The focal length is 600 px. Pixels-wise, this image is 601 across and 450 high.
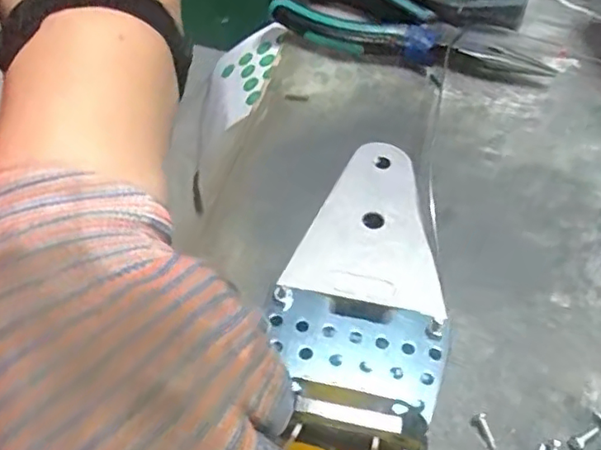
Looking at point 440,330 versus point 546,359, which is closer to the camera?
point 440,330

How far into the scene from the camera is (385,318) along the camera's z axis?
23.0 cm

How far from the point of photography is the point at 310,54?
0.337 metres

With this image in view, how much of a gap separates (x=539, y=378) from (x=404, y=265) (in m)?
0.073

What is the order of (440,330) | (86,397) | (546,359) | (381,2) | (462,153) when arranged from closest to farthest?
1. (86,397)
2. (440,330)
3. (546,359)
4. (462,153)
5. (381,2)

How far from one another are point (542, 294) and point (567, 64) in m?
0.152

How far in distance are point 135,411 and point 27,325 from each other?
4.5cm

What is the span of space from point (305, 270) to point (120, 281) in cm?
8.6

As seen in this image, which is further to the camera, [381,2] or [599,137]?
[381,2]

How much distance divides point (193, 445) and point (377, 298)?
0.349 ft

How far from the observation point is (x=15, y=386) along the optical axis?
0.539 feet

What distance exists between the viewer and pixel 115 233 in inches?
7.30

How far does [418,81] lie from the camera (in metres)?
0.330

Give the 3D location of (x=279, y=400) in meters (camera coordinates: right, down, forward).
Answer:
(-0.006, 0.050, 0.173)

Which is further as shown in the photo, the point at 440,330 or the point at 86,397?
the point at 440,330

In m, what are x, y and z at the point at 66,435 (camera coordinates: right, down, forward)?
(-0.056, 0.050, 0.149)

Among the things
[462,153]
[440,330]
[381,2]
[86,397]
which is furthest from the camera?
[381,2]

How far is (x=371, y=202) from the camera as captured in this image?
266 millimetres

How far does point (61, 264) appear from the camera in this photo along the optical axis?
17.7cm

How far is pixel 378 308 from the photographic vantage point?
0.233m

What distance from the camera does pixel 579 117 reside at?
319 mm

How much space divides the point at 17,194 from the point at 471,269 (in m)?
0.188

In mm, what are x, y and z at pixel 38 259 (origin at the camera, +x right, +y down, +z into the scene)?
(-75, 10, 178)
